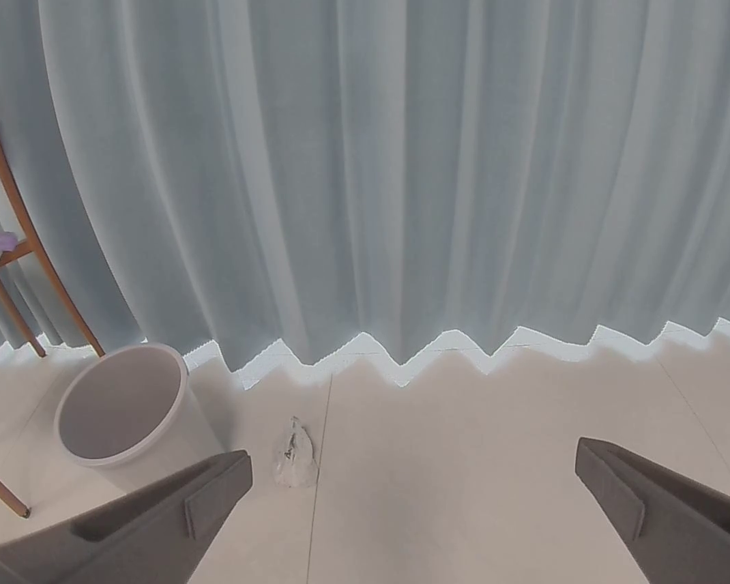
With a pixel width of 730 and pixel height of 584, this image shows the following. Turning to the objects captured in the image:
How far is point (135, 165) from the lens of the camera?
23.50 inches

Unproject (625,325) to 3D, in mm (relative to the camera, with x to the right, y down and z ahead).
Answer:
(611, 85, 696)

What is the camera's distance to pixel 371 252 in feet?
2.070

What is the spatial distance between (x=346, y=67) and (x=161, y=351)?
524mm

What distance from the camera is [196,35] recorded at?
463 mm

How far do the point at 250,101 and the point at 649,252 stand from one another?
75.7 cm

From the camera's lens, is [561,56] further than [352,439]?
No

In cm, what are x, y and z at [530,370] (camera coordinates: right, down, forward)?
(36.7, 18.1, 73.0)

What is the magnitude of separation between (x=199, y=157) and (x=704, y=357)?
1228 mm

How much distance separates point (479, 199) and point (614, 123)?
257mm

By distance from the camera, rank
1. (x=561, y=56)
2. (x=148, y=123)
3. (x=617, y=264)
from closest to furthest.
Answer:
(x=561, y=56), (x=148, y=123), (x=617, y=264)

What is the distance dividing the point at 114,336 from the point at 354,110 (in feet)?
2.473

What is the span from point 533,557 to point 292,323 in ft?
1.944

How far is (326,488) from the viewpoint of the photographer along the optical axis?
0.575 m

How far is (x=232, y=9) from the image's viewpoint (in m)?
0.399

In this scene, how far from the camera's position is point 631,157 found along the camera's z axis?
1.488 feet

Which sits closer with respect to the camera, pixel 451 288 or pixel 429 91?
pixel 429 91

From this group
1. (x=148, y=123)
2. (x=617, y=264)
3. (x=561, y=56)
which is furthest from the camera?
(x=617, y=264)

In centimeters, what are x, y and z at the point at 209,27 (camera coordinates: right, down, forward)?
(-26.0, -40.9, 46.3)

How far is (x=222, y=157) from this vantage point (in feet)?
1.924

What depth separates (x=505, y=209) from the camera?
544 mm

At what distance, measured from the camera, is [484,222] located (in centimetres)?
57.6

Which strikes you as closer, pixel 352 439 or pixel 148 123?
pixel 148 123
